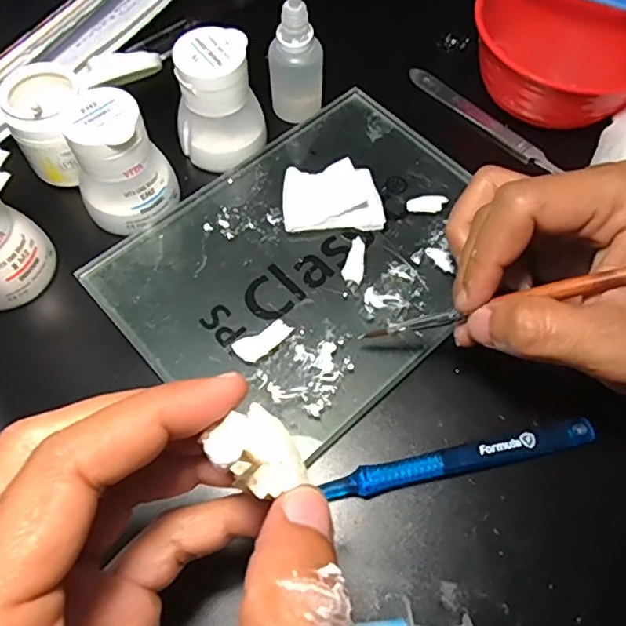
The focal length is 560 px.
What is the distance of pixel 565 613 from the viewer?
224 mm

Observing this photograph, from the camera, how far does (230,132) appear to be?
319 mm

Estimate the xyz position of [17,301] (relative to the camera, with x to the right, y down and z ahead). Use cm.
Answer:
(-14.6, -0.6, 27.5)

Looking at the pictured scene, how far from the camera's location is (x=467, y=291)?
221mm

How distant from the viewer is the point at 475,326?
0.733 ft

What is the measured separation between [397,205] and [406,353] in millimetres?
87

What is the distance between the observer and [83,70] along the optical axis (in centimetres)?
28.7

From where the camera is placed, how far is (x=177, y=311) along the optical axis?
27.8 centimetres

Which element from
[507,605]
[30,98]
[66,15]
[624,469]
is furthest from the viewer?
[66,15]

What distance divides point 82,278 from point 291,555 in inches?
8.50

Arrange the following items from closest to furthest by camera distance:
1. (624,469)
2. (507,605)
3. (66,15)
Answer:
1. (507,605)
2. (624,469)
3. (66,15)

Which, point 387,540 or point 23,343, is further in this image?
point 23,343

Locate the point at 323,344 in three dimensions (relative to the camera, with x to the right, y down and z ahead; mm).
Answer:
(5, 15, 264)

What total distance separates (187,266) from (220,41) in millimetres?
115

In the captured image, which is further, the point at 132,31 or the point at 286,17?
the point at 132,31

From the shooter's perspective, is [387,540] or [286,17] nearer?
[387,540]

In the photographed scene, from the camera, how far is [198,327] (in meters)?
0.274

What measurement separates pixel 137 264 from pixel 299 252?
0.084m

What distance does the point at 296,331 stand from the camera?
0.876ft

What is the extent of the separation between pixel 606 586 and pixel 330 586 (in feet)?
0.582

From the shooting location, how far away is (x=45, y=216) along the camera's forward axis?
0.317 metres

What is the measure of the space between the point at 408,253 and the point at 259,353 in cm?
9.5

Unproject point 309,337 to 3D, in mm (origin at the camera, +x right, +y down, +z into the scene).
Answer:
(-2, 12, 266)
